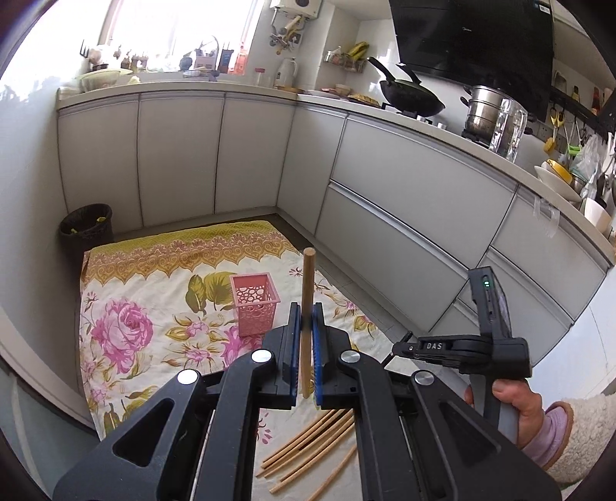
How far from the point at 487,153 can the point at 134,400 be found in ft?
3.28

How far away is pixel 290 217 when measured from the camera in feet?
4.65

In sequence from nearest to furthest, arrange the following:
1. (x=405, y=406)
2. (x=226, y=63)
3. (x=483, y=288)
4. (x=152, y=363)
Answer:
(x=405, y=406) < (x=483, y=288) < (x=152, y=363) < (x=226, y=63)

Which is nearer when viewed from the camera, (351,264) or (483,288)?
(483,288)

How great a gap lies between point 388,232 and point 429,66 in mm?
1029

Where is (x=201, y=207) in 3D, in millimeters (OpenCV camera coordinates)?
(-564, -233, 1155)

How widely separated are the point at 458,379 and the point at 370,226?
76.9 centimetres

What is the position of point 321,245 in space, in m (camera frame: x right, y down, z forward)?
(0.072, -0.036, 1.261)

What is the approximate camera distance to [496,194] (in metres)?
0.53

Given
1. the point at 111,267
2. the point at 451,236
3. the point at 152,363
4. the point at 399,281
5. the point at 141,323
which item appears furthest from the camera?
the point at 399,281

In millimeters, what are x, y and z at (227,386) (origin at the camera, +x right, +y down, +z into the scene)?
(-25, 42, 63)

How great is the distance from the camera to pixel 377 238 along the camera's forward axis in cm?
93.9

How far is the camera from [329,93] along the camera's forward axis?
1292 mm

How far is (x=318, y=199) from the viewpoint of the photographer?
45.83 inches

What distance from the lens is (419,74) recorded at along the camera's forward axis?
99.4 cm

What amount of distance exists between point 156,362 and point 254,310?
0.21 meters

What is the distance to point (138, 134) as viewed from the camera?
72.4cm

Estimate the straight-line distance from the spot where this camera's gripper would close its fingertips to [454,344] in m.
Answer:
0.14

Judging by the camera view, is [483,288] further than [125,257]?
No

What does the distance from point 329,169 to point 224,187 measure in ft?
1.82

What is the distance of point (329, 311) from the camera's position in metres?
0.54

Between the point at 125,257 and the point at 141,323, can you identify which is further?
the point at 125,257

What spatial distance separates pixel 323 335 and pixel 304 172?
1192 millimetres

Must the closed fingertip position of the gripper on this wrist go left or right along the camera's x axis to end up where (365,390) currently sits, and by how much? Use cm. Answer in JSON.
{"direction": "right", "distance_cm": 1.7}

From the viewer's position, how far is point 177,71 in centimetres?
99.0

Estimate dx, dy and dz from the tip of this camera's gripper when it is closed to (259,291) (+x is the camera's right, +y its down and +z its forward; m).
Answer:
(-0.094, 0.042, 0.323)

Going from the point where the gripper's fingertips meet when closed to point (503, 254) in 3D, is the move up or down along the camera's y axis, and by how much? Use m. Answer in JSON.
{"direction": "up", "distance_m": 0.028}
